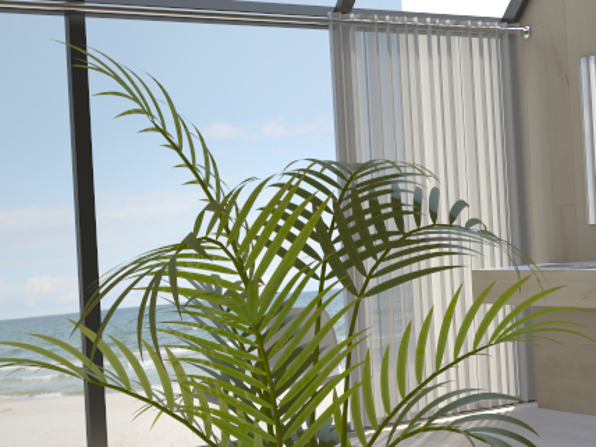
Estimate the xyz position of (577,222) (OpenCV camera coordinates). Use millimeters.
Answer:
(1479, -7, 6426)

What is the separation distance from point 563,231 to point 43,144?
10474 millimetres

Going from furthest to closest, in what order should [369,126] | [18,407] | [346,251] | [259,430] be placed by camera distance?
[18,407] > [369,126] > [346,251] > [259,430]

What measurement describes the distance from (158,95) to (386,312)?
10.5 meters

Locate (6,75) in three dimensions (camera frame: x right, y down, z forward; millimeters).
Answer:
(-3574, -1829, 15763)

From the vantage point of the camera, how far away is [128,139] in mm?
16198

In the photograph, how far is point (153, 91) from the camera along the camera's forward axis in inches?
641

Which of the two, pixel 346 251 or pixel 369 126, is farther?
pixel 369 126

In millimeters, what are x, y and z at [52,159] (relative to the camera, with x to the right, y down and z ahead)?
(-3049, -805, 15910)

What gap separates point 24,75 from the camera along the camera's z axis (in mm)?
15837

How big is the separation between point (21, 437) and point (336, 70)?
35.3 ft

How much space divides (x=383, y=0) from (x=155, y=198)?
4104 mm

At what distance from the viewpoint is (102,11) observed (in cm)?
557

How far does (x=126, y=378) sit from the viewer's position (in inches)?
73.6

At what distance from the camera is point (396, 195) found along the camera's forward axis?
84.3 inches

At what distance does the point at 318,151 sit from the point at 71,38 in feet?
36.6

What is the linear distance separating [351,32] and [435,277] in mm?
1334

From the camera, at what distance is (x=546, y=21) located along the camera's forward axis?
6.57 meters

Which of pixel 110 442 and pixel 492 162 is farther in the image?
pixel 110 442

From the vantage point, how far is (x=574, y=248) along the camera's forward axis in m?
6.45

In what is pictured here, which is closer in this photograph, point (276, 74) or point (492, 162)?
point (492, 162)

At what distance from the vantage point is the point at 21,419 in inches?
619

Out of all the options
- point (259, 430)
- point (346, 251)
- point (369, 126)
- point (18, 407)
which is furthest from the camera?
point (18, 407)
